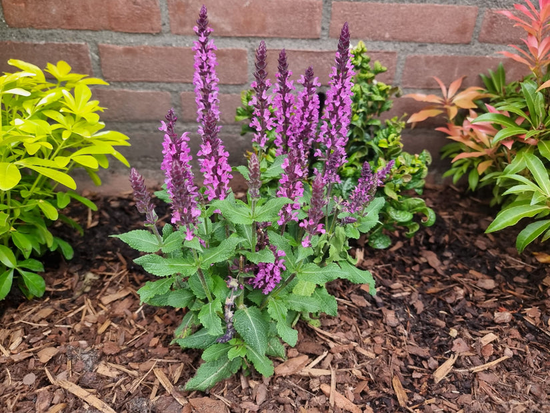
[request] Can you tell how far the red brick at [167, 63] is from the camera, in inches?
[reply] Around 33.7 inches
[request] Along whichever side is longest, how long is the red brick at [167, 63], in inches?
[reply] Around 8.9 inches
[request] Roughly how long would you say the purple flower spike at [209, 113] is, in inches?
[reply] Around 7.5 inches
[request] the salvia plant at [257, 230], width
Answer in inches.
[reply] Around 10.8 inches
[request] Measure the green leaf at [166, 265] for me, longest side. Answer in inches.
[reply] Around 2.5 inches
